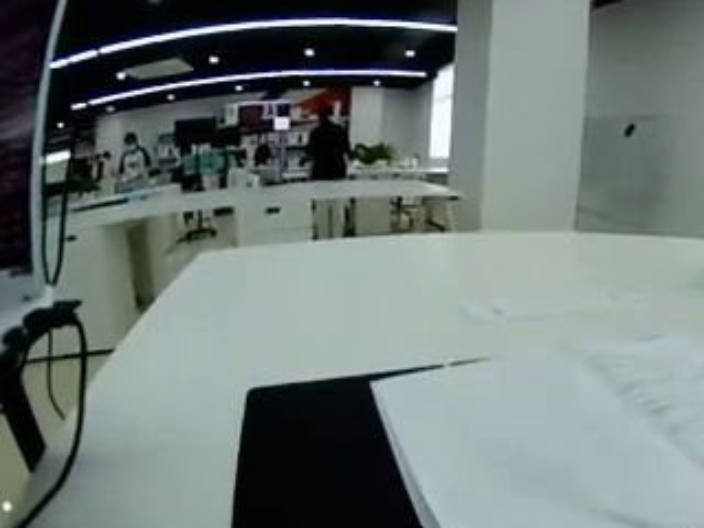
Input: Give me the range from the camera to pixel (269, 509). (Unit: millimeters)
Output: 250 mm
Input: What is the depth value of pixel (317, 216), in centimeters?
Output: 475.3 cm
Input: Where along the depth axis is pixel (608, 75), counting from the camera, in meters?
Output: 3.315 m
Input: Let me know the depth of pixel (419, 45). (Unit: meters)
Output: 6.271 m
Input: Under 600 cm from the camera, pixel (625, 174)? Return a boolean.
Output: true
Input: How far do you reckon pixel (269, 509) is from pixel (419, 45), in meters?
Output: 6.958 m
